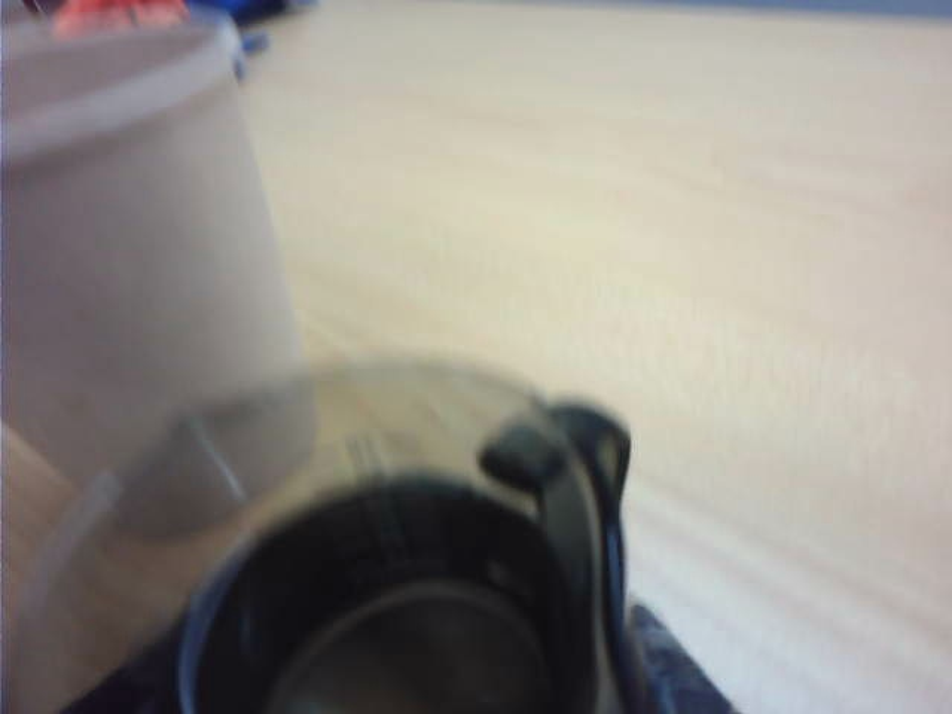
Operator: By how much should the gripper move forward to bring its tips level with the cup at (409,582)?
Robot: Approximately 3.4 centimeters.
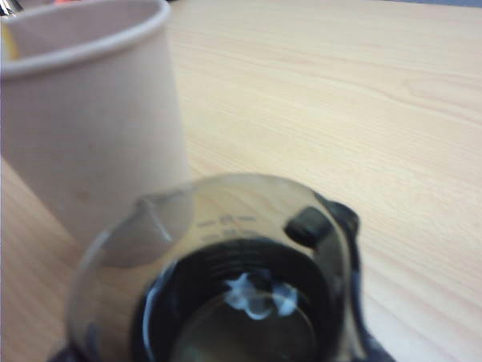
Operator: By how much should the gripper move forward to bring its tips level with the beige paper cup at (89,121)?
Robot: Approximately 4.0 centimeters.
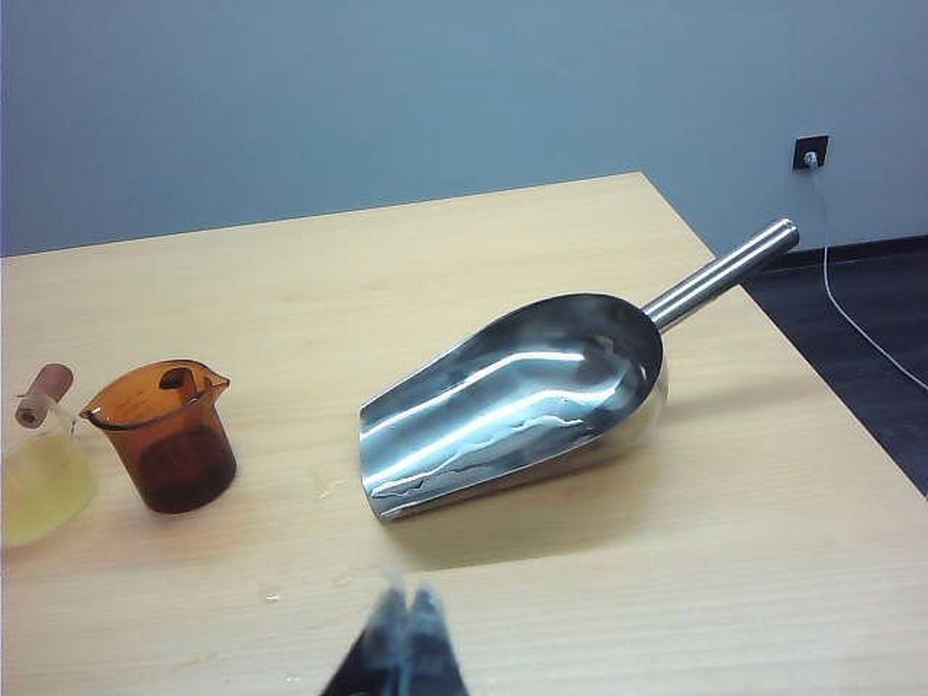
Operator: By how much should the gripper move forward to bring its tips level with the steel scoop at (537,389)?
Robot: Approximately 23.3 centimeters.
